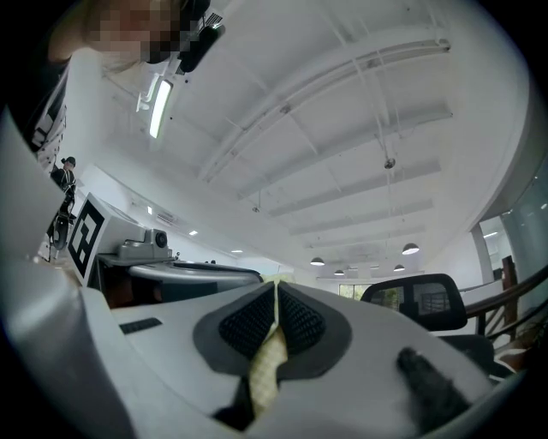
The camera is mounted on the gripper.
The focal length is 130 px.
- depth reading for the surface at (181, 162): 2.91 m
- the surface at (199, 145) / the surface at (259, 224) distance: 3.18 m
- real distance the surface at (325, 181) to the surface at (287, 169): 1.05 m
- the surface at (341, 119) depth: 1.76 m
- distance the surface at (341, 119) to the surface at (181, 162): 3.92 m
- the surface at (199, 145) camera range: 2.43 m
- farthest of the surface at (373, 159) and the surface at (259, 224): the surface at (259, 224)
- viewer distance to the surface at (325, 181): 3.14 m
